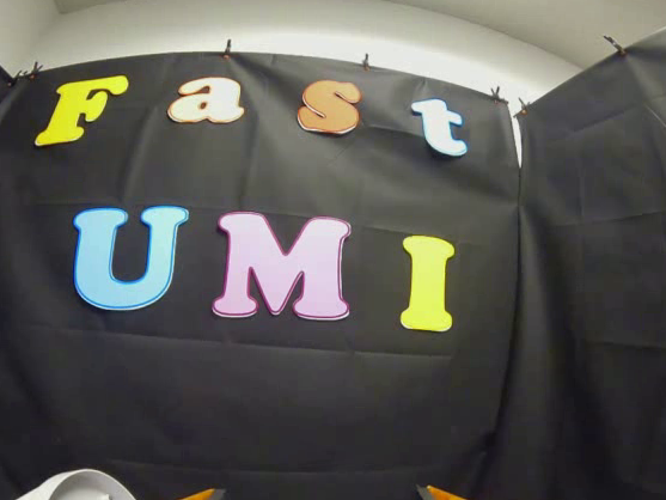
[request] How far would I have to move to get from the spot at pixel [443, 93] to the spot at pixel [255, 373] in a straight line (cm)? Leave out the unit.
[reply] 122.4
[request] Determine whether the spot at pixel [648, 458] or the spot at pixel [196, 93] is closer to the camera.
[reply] spot at pixel [648, 458]
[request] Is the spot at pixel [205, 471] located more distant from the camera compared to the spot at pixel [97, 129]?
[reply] No.
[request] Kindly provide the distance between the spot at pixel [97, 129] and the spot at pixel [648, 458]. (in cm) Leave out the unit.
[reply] 173.9
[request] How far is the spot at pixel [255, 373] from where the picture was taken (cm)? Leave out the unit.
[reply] 84.2
